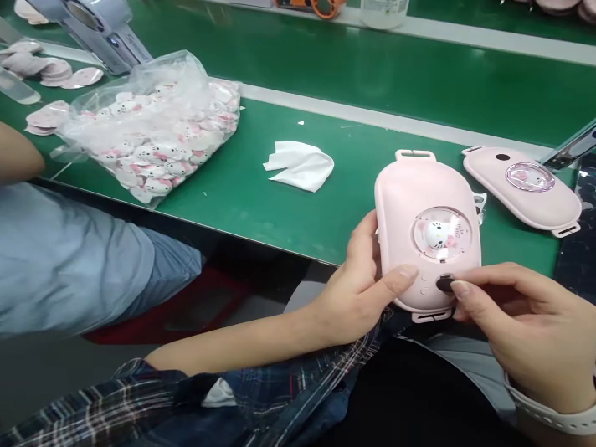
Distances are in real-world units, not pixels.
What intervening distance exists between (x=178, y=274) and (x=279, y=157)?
0.353 metres

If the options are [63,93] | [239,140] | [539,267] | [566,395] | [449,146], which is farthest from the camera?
[63,93]

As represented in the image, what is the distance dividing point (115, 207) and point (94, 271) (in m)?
0.193

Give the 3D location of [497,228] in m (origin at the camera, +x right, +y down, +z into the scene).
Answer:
(0.257, 0.008, 0.298)

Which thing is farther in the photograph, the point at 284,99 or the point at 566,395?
the point at 284,99

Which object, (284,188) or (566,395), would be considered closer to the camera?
(566,395)

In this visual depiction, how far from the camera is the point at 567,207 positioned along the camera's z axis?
27.9 centimetres

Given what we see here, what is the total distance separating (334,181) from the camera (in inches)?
14.55

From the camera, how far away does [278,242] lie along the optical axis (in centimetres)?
34.0

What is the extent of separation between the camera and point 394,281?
174 mm

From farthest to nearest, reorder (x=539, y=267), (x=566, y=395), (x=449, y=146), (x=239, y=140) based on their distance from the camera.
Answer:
(x=239, y=140)
(x=449, y=146)
(x=539, y=267)
(x=566, y=395)

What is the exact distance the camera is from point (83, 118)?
46.4 centimetres

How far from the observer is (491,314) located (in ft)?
0.496

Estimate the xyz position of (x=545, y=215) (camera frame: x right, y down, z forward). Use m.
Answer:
(0.303, -0.015, 0.276)

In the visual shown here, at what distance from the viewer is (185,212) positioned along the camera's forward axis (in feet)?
1.273

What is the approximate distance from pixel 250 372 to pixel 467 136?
478 millimetres

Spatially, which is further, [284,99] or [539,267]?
[284,99]

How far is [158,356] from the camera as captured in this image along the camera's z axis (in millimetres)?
271

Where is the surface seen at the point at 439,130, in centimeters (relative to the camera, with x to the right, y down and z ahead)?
(22.4, -19.4, 39.4)

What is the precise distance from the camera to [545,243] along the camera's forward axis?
0.279 metres

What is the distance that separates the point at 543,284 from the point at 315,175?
298 mm

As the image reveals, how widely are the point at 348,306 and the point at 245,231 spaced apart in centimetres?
21.8

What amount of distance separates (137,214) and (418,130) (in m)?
0.573
